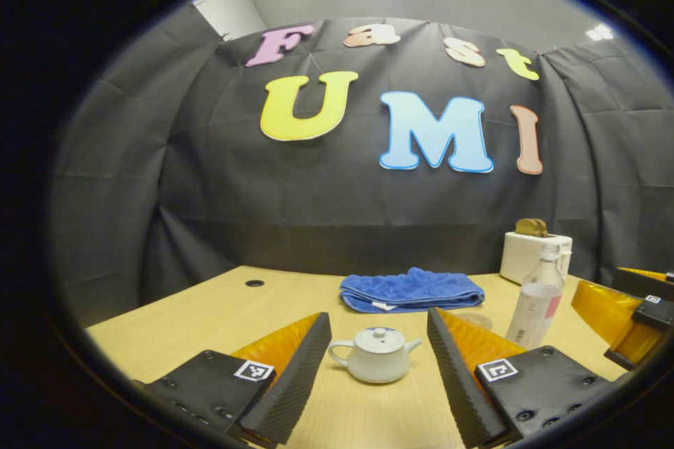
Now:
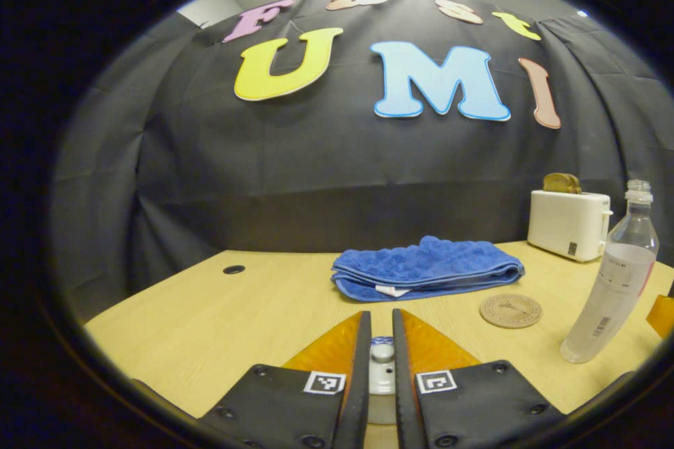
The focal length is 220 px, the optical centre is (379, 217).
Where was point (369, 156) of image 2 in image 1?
[372, 200]
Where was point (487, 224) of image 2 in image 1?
[467, 259]
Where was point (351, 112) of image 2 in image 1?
[361, 160]
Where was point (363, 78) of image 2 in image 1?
[373, 128]
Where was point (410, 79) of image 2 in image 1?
[411, 133]
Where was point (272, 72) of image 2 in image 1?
[295, 114]
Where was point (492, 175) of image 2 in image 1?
[473, 218]
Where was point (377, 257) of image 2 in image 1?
[374, 281]
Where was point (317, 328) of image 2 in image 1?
hidden
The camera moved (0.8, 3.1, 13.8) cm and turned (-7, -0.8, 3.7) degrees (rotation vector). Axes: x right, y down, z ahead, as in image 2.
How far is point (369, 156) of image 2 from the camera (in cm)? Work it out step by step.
In image 1: (372, 200)
Lens distortion: too large to triangulate
Depth by eye ≈ 52.2 cm
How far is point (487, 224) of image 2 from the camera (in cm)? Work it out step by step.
In image 1: (467, 259)
Lens distortion: too large to triangulate
Depth by eye ≈ 56.5 cm
